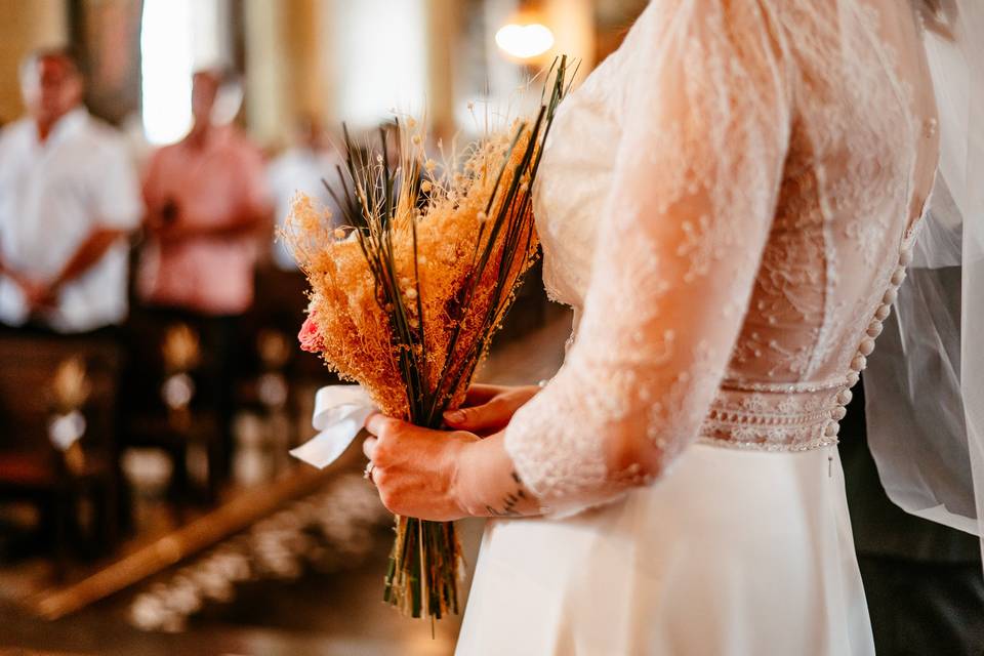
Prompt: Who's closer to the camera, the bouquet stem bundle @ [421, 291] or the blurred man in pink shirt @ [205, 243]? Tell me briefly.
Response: The bouquet stem bundle is closer.

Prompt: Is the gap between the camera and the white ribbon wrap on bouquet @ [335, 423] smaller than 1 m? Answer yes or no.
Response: No.

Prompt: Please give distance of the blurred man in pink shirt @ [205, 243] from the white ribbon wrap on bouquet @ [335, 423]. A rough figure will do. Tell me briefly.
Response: I'd say 3.0 m.

